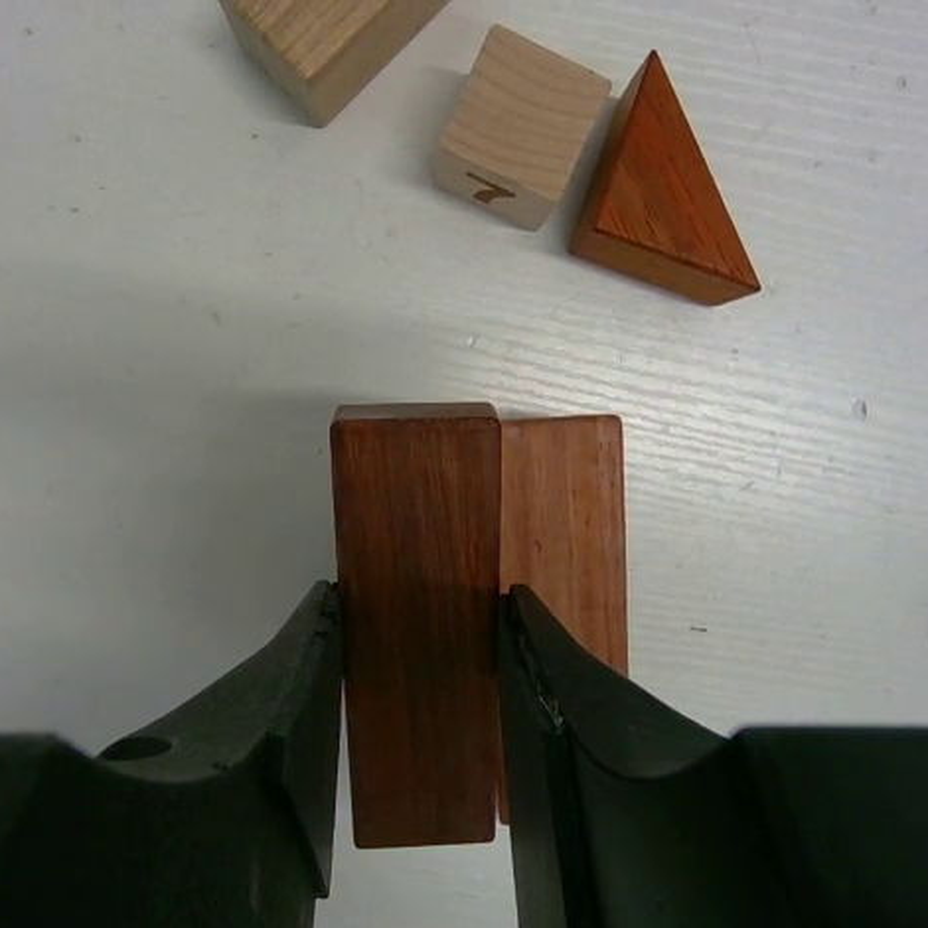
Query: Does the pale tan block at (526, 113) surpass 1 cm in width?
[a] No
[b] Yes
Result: [b] Yes
